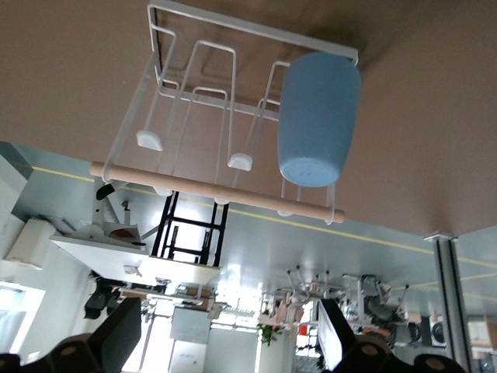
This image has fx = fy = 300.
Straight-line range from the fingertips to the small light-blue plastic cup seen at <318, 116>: 16.5 cm.
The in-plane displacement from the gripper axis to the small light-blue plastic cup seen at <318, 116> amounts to 6.7 cm to the right and 11.5 cm up.
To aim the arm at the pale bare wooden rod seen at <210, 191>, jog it 2.9 cm to the left and 4.9 cm up.
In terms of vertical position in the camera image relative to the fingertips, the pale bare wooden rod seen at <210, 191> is further up.
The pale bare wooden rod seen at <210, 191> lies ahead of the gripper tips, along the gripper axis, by 13.1 cm.
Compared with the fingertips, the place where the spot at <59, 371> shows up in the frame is lower.
